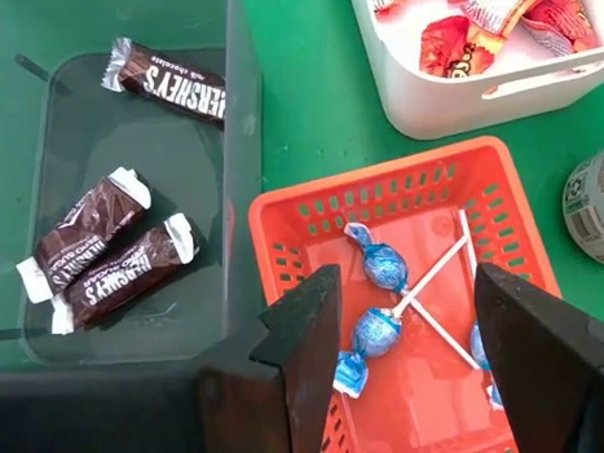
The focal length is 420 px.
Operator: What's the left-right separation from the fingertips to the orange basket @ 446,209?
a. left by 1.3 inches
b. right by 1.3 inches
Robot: b.
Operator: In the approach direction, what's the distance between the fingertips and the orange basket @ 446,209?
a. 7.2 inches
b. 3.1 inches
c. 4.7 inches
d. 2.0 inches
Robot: c.
